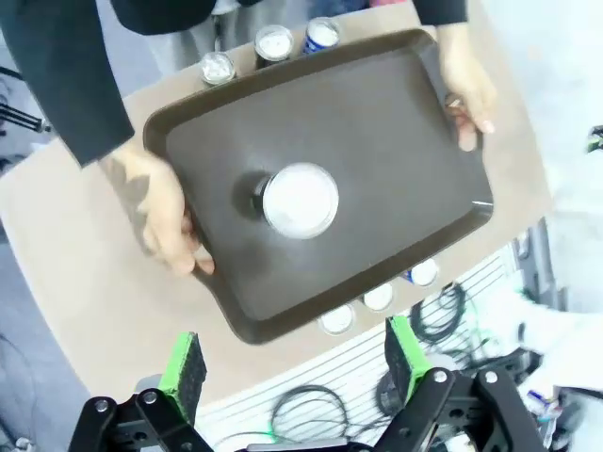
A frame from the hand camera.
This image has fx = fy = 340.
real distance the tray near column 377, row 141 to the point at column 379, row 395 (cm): 68.6
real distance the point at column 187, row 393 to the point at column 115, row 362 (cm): 58.2
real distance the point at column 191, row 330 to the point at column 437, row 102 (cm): 55.5
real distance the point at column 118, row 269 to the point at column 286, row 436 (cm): 60.0
